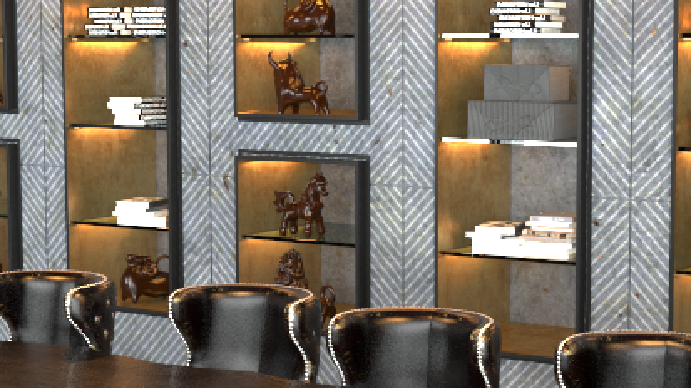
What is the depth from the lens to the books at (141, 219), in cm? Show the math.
Edges: (115, 218), (167, 221)
Actual size parallel to the image plane ≈ 26.5 cm
Size in the image = √((167 − 115)² + (221 − 218)²) = 52 px
Focal length ≈ 1480 px
Depth = focal length × actual size / size in the image = 1480 × 26.5 / 52 = 754.2 cm
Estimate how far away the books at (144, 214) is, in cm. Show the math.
Edges: (114, 214), (166, 217)
Actual size parallel to the image plane ≈ 26.7 cm
Size in the image = √((166 − 114)² + (217 − 214)²) = 52 px
Depth = focal length × actual size / size in the image = 1480 × 26.7 / 52 = 759.9 cm
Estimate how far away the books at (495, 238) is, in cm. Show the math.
Edges: (470, 238), (520, 236)
Actual size parallel to the image plane ≈ 21.9 cm
Size in the image = √((520 − 470)² + (238 − 236)²) = 50 px
Depth = focal length × actual size / size in the image = 1480 × 21.9 / 50 = 648.2 cm
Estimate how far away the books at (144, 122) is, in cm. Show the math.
Edges: (113, 122), (167, 124)
Actual size parallel to the image plane ≈ 27.4 cm
Size in the image = √((167 − 113)² + (124 − 122)²) = 54 px
Depth = focal length × actual size / size in the image = 1480 × 27.4 / 54 = 751.0 cm
